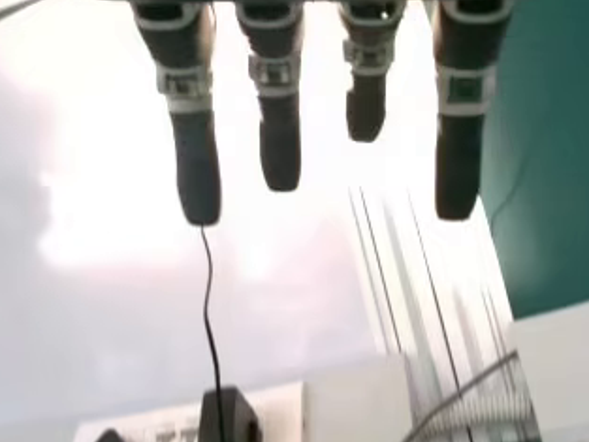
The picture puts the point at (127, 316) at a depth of sixty-six centimetres.
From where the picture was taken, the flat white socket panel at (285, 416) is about fifty-five centimetres away.
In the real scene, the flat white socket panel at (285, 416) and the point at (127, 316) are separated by twenty centimetres, point to point.
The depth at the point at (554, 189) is fifty-seven centimetres.
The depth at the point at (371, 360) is sixty centimetres.
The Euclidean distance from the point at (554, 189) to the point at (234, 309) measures thirty centimetres.
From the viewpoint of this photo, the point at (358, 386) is fifty-five centimetres away.
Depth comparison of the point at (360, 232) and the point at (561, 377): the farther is the point at (360, 232).
